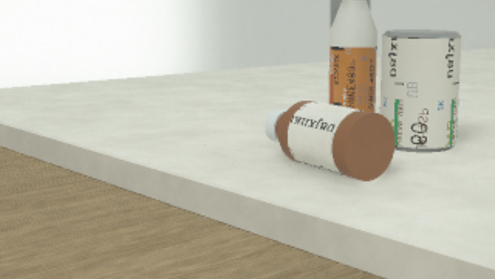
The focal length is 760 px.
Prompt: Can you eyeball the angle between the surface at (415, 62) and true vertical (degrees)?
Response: 0

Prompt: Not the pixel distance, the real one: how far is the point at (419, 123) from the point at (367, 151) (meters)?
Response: 0.12

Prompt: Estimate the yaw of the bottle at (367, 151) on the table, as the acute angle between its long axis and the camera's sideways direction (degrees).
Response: 56

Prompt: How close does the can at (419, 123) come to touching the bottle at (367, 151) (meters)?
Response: 0.07

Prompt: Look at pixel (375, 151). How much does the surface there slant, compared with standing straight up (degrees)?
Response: 0

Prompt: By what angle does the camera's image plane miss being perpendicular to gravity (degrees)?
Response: 79

